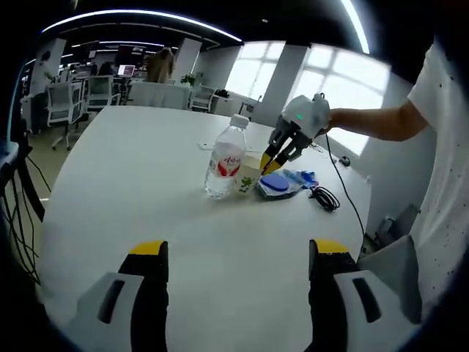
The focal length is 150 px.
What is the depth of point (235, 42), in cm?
364.8
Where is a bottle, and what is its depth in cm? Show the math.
Position in the image: (230, 143)
Edge pixels: (213, 151), (241, 161)
Size in the image = √((241 - 213)² + (161 - 151)²) = 30 px
Physical size ≈ 5.5 cm
Depth = focal length × physical size / size in the image = 150 × 5.5 / 30 = 27.5 cm
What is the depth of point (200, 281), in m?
0.167
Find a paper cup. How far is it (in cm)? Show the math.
Position in the image: (250, 172)
Edge pixels: (239, 194), (256, 158)
Size in the image = √((256 - 239)² + (194 - 158)²) = 40 px
Physical size ≈ 9.3 cm
Depth = focal length × physical size / size in the image = 150 × 9.3 / 40 = 34.9 cm
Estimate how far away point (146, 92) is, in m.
0.815
